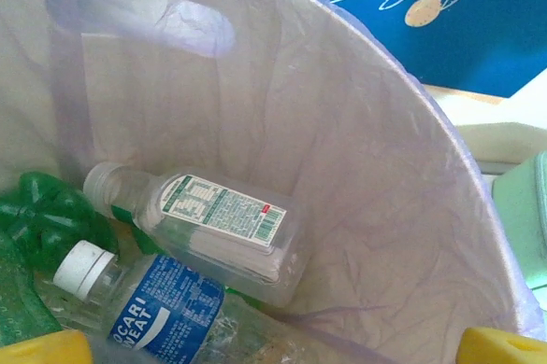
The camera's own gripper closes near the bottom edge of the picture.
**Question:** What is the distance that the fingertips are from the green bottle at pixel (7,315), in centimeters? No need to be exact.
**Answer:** 16 cm.

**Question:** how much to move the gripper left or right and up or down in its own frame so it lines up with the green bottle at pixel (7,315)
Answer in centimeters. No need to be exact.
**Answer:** 13 cm to the left; 5 cm down.

